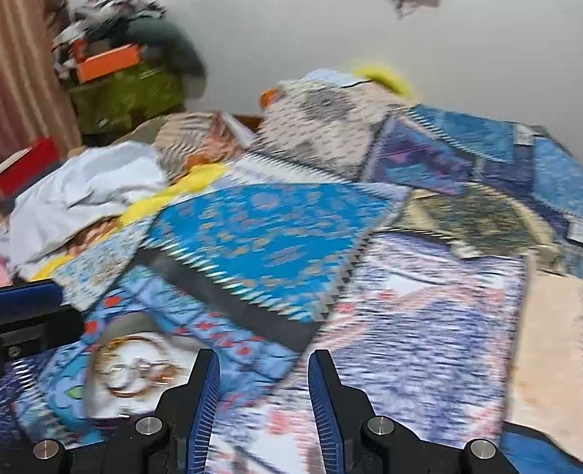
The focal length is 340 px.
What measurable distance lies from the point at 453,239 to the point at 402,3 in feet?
3.997

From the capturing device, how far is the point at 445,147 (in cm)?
63.2

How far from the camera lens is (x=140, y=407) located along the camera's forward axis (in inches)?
7.52

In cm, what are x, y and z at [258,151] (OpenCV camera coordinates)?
(-6.2, -16.5, 64.9)

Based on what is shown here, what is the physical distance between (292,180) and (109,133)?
1331mm

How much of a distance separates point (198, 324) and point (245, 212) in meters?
0.149

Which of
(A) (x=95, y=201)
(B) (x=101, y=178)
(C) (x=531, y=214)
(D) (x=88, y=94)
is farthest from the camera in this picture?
(D) (x=88, y=94)

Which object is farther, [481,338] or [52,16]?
[52,16]

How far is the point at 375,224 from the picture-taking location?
0.398m

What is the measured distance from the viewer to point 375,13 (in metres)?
1.161

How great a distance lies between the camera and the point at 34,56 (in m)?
1.205

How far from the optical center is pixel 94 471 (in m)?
0.054

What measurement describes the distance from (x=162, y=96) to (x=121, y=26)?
1.441ft

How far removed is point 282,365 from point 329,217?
7.72 inches

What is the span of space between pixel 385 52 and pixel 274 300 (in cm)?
133.1

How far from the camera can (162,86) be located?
5.006ft

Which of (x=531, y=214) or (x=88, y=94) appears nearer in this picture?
(x=531, y=214)

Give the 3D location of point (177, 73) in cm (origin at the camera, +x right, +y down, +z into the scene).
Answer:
(-56.9, -87.0, 158.9)

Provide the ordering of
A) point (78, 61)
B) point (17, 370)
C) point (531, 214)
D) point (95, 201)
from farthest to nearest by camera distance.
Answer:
1. point (78, 61)
2. point (95, 201)
3. point (531, 214)
4. point (17, 370)

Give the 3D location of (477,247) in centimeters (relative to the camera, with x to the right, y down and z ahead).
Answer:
(21.9, 0.6, 36.2)

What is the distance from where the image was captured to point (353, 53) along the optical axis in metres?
1.311

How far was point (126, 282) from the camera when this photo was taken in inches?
12.13

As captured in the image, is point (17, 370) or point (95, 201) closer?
point (17, 370)
